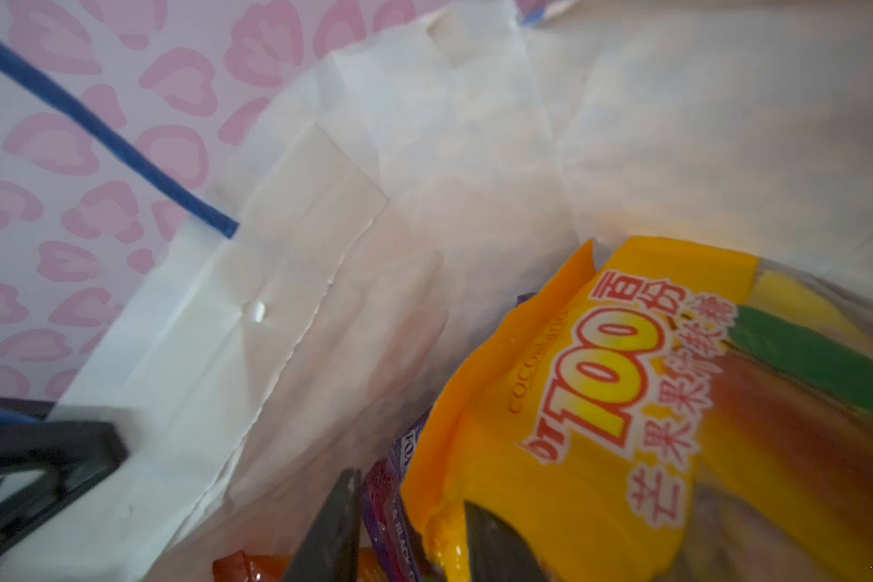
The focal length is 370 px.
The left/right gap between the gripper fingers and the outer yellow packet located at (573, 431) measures 0.042 m right.
